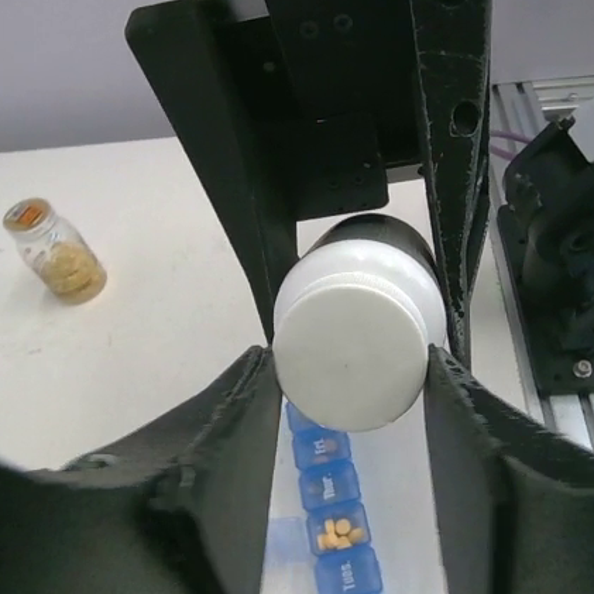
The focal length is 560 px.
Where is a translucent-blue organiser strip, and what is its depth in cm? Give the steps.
Position in the image: (328, 490)
Edge pixels: (307, 520), (363, 510)
Span in the image = sqrt((363 - 307)^2 + (520 - 510)^2) = 57 px
Real span: about 3.7 cm
Depth = focal length * real span / span in the image = 560 * 3.7 / 57 = 36.4 cm
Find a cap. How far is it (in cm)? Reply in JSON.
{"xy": [353, 347], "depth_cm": 13.5}
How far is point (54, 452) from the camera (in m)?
0.427
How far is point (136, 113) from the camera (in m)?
0.676
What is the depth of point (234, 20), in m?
0.162
